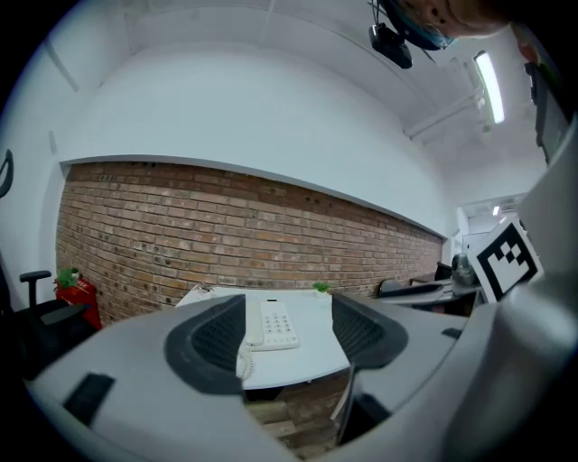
Query: What's the distance from my viewpoint to point 247,251? Report lengths in m.
Result: 0.761 m
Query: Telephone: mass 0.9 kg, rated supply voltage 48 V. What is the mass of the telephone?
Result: The telephone's mass is 0.9 kg.
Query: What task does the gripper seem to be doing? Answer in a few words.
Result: Reaching towards a telephone.
Query: How much more depth does point 231,198 have than the telephone at pixel 274,326? Report lengths in m.
Result: 0.392 m
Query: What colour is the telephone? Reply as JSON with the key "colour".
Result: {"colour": "white"}
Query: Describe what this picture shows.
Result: A wide-angle view from a gripper shows a white corded telephone on a white table in front of a brick wall, with office chairs and other furniture to the sides.
